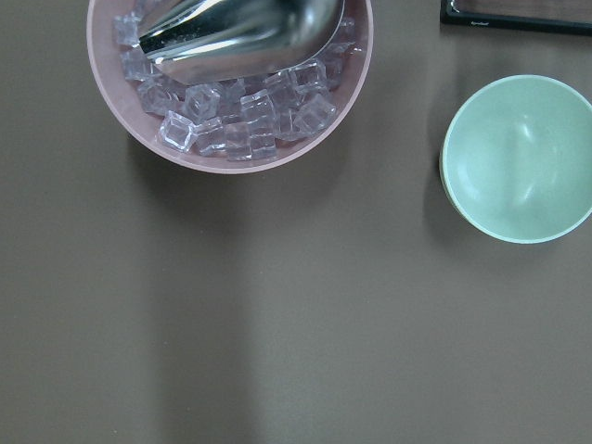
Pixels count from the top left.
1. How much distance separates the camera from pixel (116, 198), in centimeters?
40.0
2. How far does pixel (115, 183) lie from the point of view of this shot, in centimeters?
40.0
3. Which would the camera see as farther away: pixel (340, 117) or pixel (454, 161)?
pixel (454, 161)
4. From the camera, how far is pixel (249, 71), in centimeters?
32.1
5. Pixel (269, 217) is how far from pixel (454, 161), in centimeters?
17.7
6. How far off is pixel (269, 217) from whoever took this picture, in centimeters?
40.2
